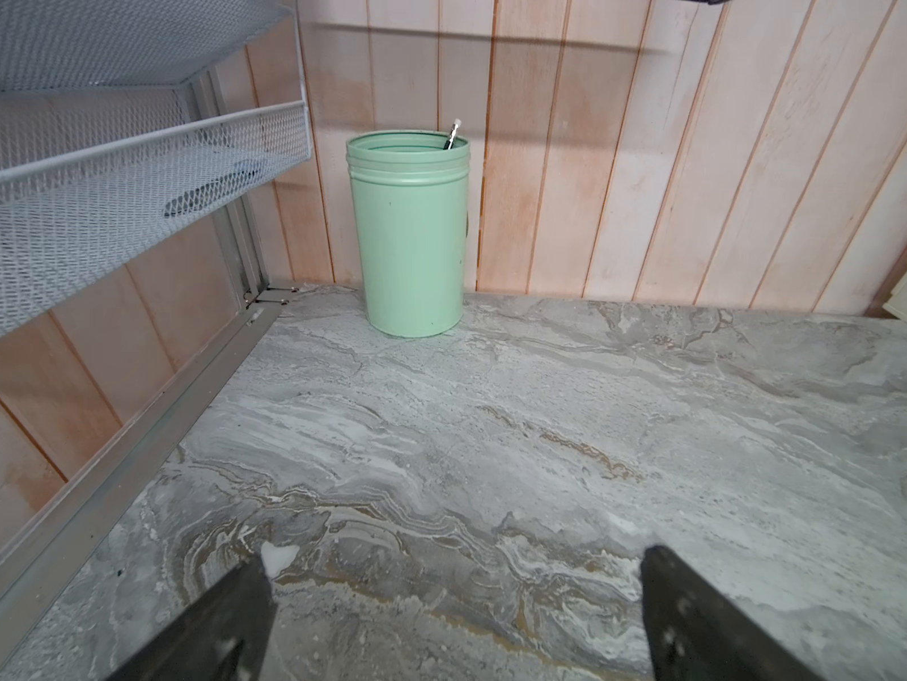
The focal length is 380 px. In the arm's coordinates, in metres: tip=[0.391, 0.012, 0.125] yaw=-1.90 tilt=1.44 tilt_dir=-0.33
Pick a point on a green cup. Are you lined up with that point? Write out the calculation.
Green cup: at (409, 235)
Where the gripper would land if lowered straight down: below the image
Offset right in the image ≈ -0.039 m
Offset up in the image ≈ 0.272 m
Image right, in the arm's axes = (cos(yaw), sin(yaw)) = (cos(-1.90), sin(-1.90)) = (-0.323, -0.946)
Image up, in the arm's axes = (-sin(yaw), cos(yaw)) = (0.946, -0.323)
Move = offset right · image right + offset up · image up = -0.039 · (-0.323, -0.946) + 0.272 · (0.946, -0.323) = (0.270, -0.051) m
Goal = tip + move = (0.391, 0.012) + (0.270, -0.051) = (0.661, -0.039) m
Length of the move = √(0.270² + (-0.051)²) = 0.275 m
Lined up (within 0.02 m)? 0.275 ≥ 0.02, so no
